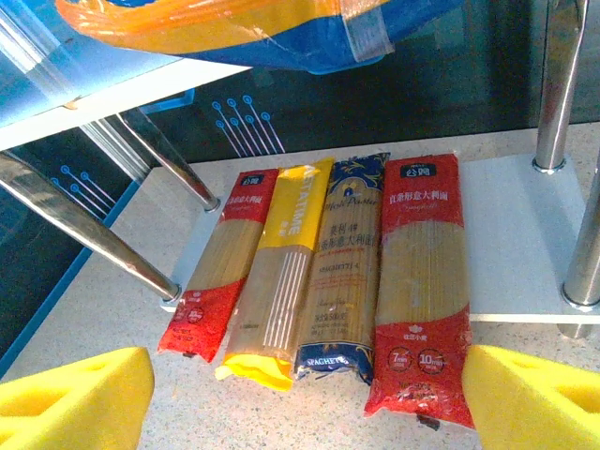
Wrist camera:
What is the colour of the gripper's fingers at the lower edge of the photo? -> The gripper's fingers are yellow.
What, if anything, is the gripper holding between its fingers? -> Nothing.
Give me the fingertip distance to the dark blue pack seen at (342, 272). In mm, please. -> 290 millimetres.
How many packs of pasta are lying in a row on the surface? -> There are four packs of pasta in the row.
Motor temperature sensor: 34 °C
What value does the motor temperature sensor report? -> 34 °C.
